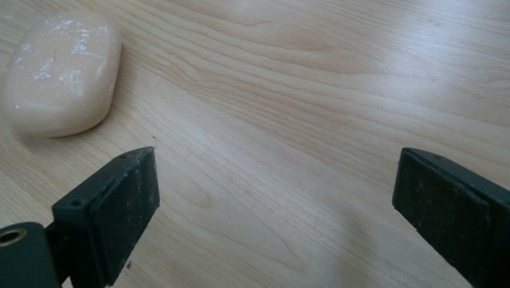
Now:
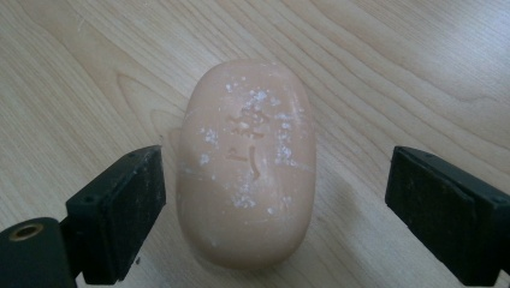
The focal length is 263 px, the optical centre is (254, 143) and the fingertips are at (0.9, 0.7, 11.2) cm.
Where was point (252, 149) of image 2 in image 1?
[56, 48]
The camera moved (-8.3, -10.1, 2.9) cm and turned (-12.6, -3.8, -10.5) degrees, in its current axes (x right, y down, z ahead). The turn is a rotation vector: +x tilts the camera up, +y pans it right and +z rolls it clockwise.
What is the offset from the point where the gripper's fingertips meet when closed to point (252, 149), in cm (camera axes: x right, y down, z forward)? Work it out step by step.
Same point in image 1: (56, 48)
Lens distortion: small
With the camera's turn undone = (56, 48) rotated by (12.6, 3.8, 10.5) degrees = (87, -55)
Shift in y = -55 - 149 = -204 px
Pixels from centre = -55 - 143 = -198 px
Depth = (focal length * move down - pixels from centre * move ahead) / shift = (263 * (-10.1) - (-198) * 2.9) / (-204) = (-2656.3 - (-574.2)) / (-204) = -2082.1 / (-204) = 10.2 cm
Right of the camera = (x - centre x) * depth / focal length = (252 - 254) * 10.2 / 263 = -0.1 cm
Down from the camera = (y - centre y) * depth / focal length = (149 - 143) * 10.2 / 263 = 0.2 cm
Offset = (right, down, depth) - fingertips = (-0.1, 0.2, 10.2) - (0.9, 0.7, 11.2) = (-1.0, -0.5, -1.0) cm
Would closing now pinch that exact spot? yes
